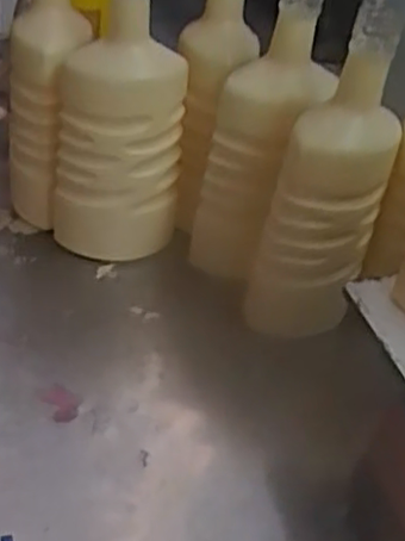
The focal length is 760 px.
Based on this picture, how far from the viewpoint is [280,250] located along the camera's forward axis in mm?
591

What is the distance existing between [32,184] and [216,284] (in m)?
0.185

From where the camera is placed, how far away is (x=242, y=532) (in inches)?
18.72

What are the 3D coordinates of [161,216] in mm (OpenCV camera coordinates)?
(-37, -48, 684)

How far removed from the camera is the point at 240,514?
1.598ft

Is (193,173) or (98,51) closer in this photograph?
(98,51)

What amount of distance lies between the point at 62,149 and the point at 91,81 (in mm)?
68

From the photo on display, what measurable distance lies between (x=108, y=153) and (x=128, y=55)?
7.9cm

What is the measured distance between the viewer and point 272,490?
51.2 centimetres

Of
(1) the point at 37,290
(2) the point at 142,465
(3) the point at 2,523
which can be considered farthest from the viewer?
(1) the point at 37,290

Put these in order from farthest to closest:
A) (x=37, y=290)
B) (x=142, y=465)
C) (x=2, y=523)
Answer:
(x=37, y=290) → (x=142, y=465) → (x=2, y=523)

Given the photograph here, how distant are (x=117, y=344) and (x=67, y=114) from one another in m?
0.185

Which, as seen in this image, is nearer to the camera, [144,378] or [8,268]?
[144,378]

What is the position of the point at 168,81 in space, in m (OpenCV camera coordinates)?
(-0.026, -0.142, 0.595)

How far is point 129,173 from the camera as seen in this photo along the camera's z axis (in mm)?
639

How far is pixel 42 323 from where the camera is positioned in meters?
0.618

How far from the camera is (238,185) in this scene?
0.643 m

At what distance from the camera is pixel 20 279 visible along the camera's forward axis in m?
0.655

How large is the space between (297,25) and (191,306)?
234 millimetres

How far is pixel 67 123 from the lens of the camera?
612mm

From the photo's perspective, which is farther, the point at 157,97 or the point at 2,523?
the point at 157,97

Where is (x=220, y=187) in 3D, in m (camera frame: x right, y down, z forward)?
(0.015, -0.068, 0.649)

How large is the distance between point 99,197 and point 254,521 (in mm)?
303
